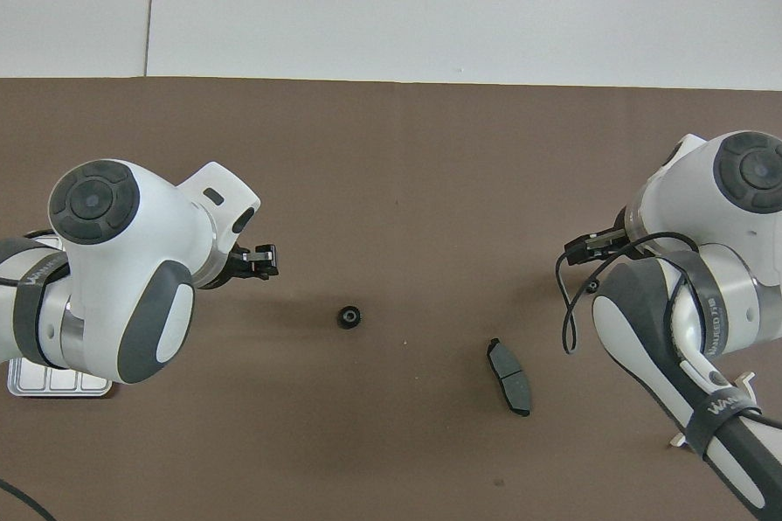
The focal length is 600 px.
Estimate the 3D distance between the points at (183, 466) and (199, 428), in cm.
5.7
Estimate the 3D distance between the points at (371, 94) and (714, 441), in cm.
70.4
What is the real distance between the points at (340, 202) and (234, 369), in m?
0.291
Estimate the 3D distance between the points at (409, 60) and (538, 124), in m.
0.225
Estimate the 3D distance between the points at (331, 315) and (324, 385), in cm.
10.4
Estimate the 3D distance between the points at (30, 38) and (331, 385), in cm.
72.5
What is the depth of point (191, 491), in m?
0.847
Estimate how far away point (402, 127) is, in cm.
92.5
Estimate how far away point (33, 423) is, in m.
0.847
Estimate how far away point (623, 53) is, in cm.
94.4
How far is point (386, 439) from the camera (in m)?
0.858
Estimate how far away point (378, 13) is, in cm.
95.1
